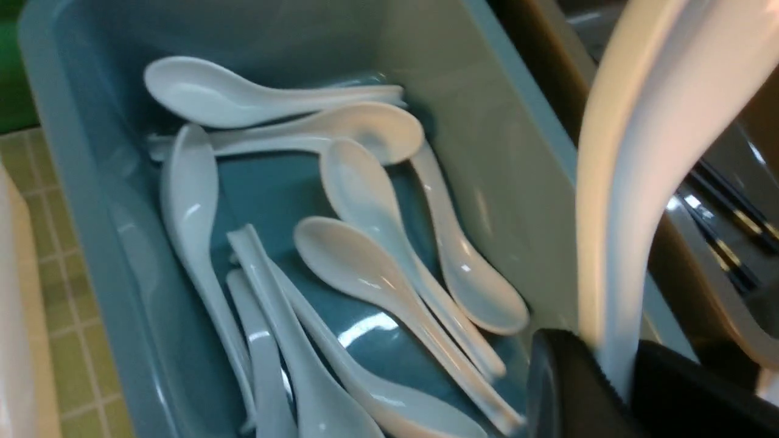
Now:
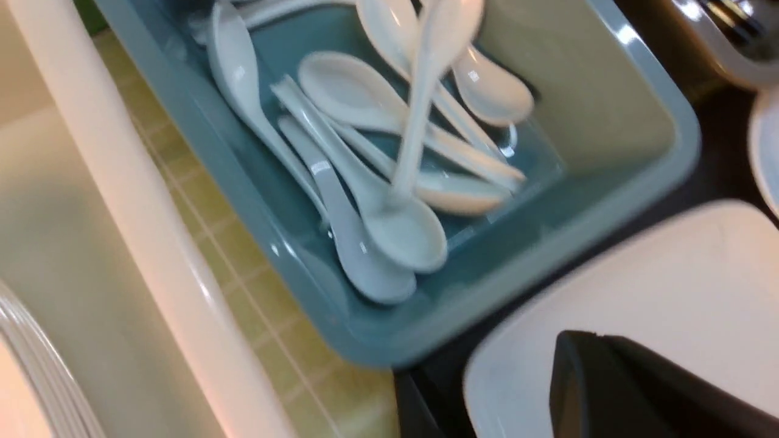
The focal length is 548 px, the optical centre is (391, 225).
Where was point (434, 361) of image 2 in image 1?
out of view
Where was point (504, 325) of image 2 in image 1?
out of view
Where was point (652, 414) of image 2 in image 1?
on the gripper
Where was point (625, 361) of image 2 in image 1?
on the gripper
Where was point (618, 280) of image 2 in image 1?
out of view
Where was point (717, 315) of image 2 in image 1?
out of view
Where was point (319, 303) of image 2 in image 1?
out of view
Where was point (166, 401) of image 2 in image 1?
out of view
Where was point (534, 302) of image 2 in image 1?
out of view
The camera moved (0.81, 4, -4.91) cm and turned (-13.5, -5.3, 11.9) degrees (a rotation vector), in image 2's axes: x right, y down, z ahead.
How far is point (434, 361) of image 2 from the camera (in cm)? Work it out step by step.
Same point in image 1: out of view, so can't triangulate
Estimated depth: about 33.6 cm
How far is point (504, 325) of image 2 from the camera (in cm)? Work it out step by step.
Same point in image 1: out of view, so can't triangulate
Estimated depth: about 33.8 cm
